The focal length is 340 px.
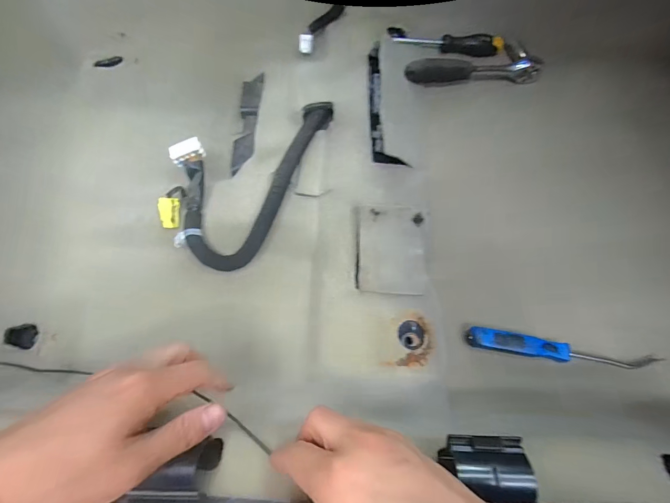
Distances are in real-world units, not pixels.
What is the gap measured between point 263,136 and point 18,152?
1.286 ft

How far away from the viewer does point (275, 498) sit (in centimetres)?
25.0

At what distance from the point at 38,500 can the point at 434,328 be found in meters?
0.321

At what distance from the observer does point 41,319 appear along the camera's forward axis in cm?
41.9

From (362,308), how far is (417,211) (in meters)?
0.131

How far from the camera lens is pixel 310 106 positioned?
452 millimetres

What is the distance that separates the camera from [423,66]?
0.424 meters

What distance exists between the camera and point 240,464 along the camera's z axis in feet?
0.853

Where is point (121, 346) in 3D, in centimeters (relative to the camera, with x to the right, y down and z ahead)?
(-25.3, 11.3, 40.1)

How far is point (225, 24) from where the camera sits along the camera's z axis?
1.708 ft

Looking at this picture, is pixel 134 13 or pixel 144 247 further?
pixel 134 13

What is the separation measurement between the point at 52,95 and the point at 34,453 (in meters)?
0.600

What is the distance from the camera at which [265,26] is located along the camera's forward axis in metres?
0.520

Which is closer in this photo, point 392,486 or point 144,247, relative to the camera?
point 392,486

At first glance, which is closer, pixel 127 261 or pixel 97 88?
pixel 127 261

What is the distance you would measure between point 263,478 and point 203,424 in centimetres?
6.7

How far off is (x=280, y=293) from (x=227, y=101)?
334mm

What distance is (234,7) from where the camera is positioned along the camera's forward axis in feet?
1.685

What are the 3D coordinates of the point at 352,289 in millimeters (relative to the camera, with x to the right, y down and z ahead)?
(18, 40, 364)

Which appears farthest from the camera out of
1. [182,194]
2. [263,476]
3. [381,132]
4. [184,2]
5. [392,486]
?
[184,2]

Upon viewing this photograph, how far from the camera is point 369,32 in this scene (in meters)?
0.469

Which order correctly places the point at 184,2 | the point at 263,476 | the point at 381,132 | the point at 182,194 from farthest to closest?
the point at 184,2 → the point at 182,194 → the point at 381,132 → the point at 263,476

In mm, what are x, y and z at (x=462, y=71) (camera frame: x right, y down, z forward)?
(165, -233, 440)
